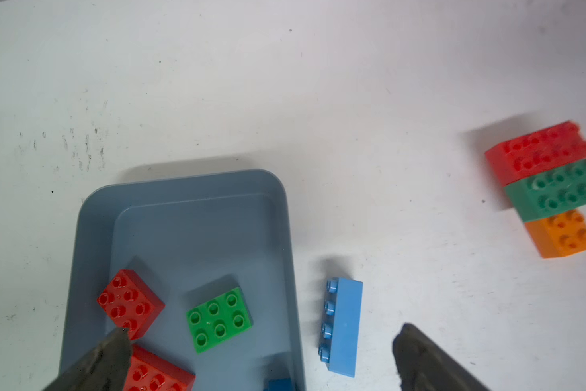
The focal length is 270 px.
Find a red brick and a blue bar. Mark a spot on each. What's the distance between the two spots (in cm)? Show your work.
Red brick: at (130, 303), depth ≈ 23.4 cm
Blue bar: at (340, 326), depth ≈ 20.6 cm
Difference across the image ≈ 17.5 cm
Depth difference = 23.4 - 20.6 = 2.8 cm
Straight-line distance = √(difference across the image² + depth difference²) = √(17.5² + 2.8²) = 17.7 cm
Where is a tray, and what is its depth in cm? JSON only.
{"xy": [176, 199], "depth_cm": 27.5}
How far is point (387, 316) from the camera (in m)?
0.232
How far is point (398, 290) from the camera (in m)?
0.236
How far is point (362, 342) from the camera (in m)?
0.228
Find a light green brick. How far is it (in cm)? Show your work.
Location: (218, 319)
Edge pixels: (191, 333), (246, 306)
Apparent size = √((246 - 191)² + (333 - 306)²) = 61 px
Actual size ≈ 4.9 cm
Distance from the camera = focal length × actual size / apparent size = 270 × 4.9 / 61 = 21.7 cm
